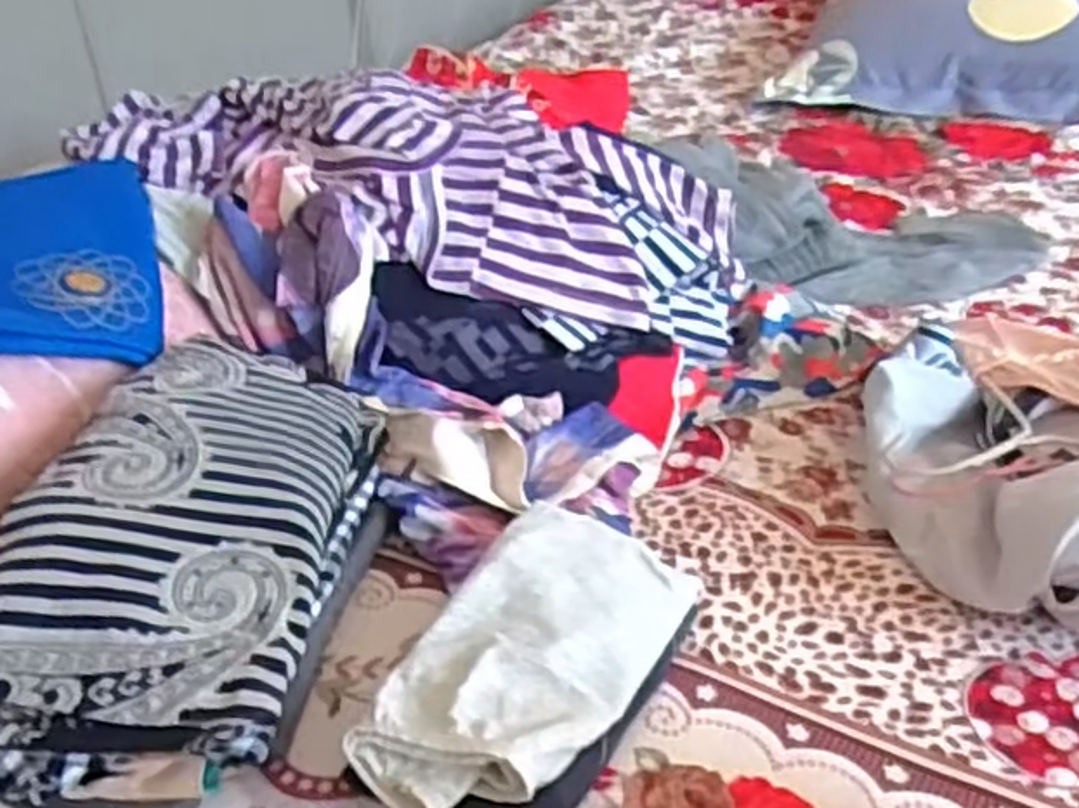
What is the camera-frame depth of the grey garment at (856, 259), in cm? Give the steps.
Edges: (650, 143), (1048, 251)
Real size parallel to the image plane ~ 37.2 cm
Size in the image = sqrt((1048 - 650)**2 + (251 - 143)**2) = 412 px
Focal length ~ 1060 px
Depth = focal length * real size / size in the image = 1060 * 37.2 / 412 = 95.7 cm
